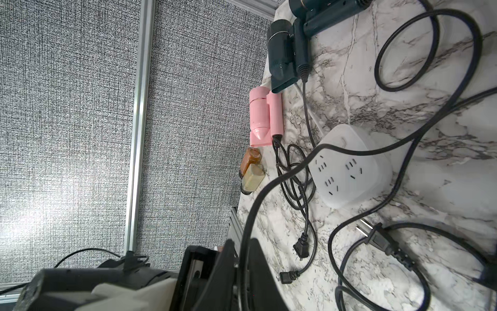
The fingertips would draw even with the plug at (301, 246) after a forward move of six inches.
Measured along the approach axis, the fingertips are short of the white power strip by five inches.
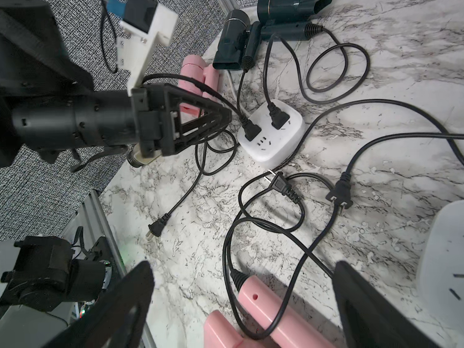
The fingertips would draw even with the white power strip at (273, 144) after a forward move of nine inches.
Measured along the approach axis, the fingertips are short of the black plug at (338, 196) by five inches.
